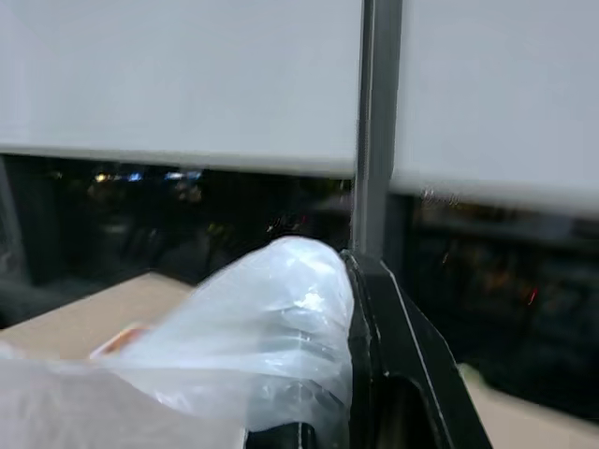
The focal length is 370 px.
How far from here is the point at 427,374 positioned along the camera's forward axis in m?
0.060

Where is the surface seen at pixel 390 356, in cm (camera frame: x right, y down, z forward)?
(1.6, 2.2, 6.1)

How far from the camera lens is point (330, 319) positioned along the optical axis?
0.069 m

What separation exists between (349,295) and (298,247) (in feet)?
0.051

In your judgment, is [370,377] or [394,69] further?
[394,69]

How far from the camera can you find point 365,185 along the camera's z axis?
66.4cm

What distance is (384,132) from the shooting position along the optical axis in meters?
0.635

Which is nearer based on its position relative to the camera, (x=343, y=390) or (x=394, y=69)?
(x=343, y=390)

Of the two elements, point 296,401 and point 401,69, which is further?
point 401,69

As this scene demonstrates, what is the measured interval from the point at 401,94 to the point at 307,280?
0.621 meters

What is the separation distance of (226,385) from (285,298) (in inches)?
0.77

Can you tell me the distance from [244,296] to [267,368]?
1.9 centimetres

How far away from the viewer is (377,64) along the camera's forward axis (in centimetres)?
59.3

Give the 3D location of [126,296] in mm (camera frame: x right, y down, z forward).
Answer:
(-363, 155, 793)

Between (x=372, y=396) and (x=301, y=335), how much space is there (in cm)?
1.5

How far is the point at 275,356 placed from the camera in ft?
0.211

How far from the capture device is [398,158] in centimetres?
65.4

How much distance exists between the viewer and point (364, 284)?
7.7 centimetres

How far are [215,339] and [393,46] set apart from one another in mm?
630

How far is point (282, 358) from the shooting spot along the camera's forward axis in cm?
6.4

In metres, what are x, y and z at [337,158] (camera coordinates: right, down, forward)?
(0.080, -0.123, 0.690)
